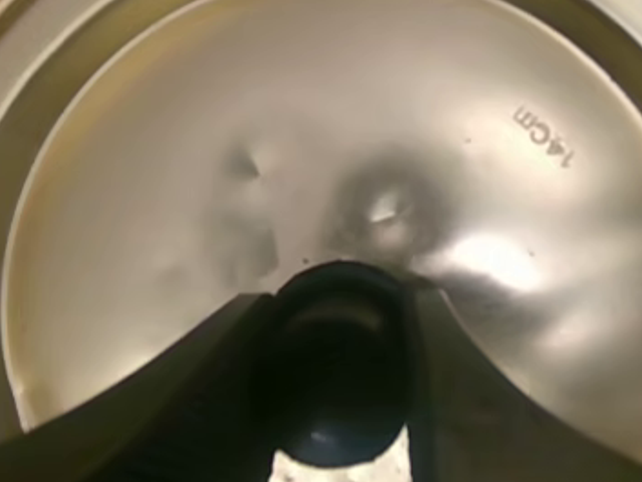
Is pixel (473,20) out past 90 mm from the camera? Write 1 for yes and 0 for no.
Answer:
1
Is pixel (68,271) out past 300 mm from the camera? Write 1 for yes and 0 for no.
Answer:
0
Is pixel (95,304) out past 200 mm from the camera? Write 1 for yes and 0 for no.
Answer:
0
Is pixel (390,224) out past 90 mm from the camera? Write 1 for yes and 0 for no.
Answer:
1
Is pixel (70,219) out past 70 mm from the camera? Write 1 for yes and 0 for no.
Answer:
1
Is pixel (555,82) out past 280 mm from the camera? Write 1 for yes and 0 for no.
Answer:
0
